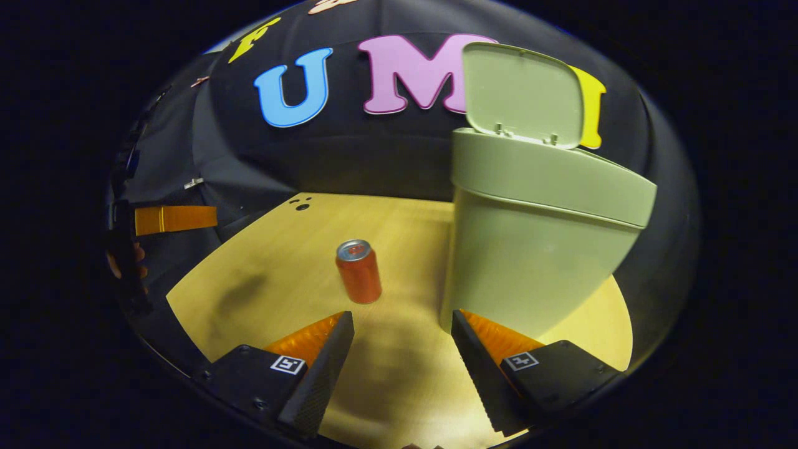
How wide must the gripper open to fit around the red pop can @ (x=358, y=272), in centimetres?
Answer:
6.0 centimetres
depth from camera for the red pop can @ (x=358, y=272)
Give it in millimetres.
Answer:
285 millimetres
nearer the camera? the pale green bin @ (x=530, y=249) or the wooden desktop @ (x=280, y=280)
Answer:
The pale green bin
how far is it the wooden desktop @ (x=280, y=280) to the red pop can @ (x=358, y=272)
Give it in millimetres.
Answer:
233 millimetres
